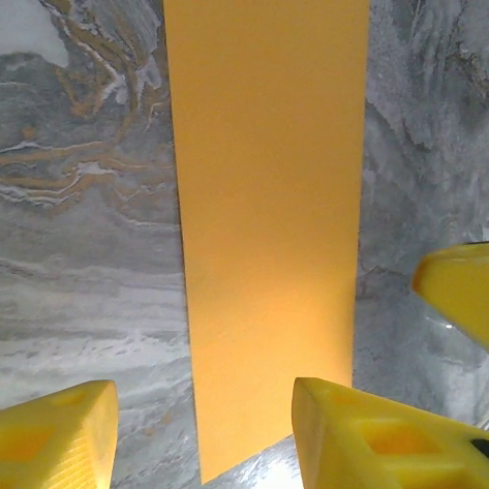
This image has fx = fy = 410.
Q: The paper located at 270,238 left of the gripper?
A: no
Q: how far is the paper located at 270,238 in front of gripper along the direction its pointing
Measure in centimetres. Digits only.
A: 8.0
